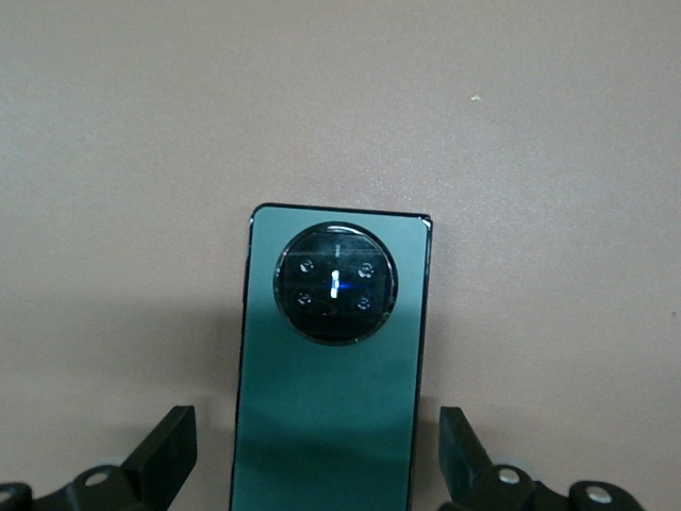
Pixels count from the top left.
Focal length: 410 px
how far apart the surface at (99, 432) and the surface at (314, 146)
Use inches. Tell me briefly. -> 5.9 inches or so.
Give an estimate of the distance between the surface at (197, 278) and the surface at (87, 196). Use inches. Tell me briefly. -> Roughly 2.3 inches.
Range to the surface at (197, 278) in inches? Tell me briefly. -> Roughly 6.8 inches.
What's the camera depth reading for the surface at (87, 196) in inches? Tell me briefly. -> Estimated at 6.8 inches.
